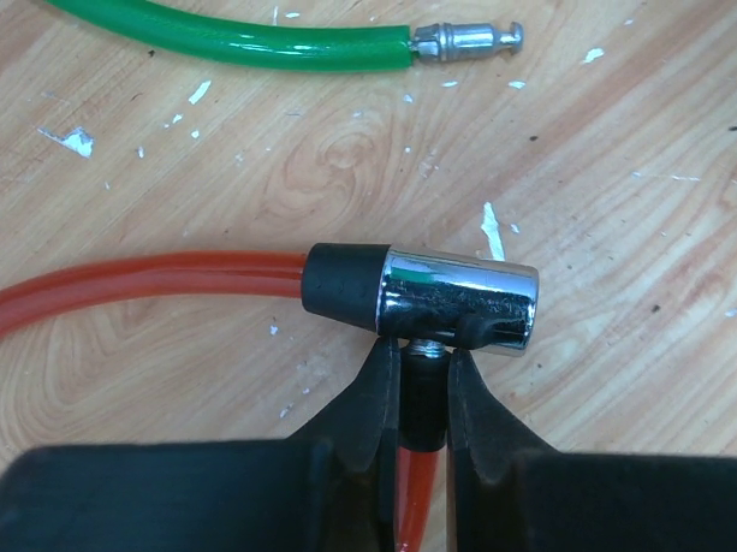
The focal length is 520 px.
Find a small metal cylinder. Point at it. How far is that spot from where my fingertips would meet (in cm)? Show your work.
Where the fingertips would meet: pixel (427, 358), depth ≈ 14.9 cm
Small metal cylinder: pixel (457, 301), depth ≈ 12.7 cm
Ahead = object depth - fingertip depth = 12.7 - 14.9 = -2.2 cm
Right of the fingertips ≈ 0.7 cm
Down from the fingertips ≈ -1.7 cm
Distance = √(ahead² + right² + down²) = √((-2.2)² + 0.7² + (-1.7)²) = 2.9 cm
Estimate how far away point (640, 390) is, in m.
0.163
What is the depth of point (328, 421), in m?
0.089
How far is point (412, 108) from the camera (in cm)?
16.3
